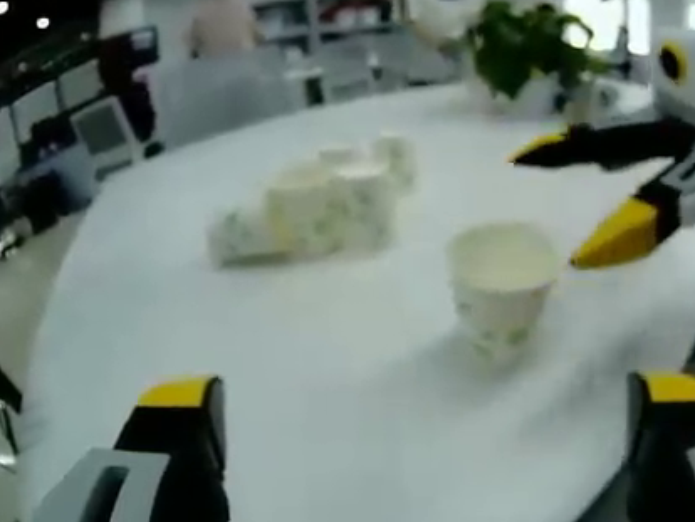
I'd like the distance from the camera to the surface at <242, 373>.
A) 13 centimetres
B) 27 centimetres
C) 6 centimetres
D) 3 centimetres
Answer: B) 27 centimetres
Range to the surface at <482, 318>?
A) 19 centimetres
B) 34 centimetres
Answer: A) 19 centimetres
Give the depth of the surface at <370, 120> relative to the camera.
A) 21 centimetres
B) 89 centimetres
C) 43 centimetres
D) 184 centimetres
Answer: B) 89 centimetres
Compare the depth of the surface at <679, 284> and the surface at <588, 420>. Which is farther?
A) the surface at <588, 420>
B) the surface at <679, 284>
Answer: B) the surface at <679, 284>
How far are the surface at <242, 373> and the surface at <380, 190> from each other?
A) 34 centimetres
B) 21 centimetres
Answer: B) 21 centimetres
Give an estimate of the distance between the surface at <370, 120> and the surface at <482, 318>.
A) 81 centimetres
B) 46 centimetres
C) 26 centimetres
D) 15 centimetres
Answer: A) 81 centimetres
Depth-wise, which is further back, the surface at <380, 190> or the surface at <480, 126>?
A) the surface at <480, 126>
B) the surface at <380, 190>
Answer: A) the surface at <480, 126>
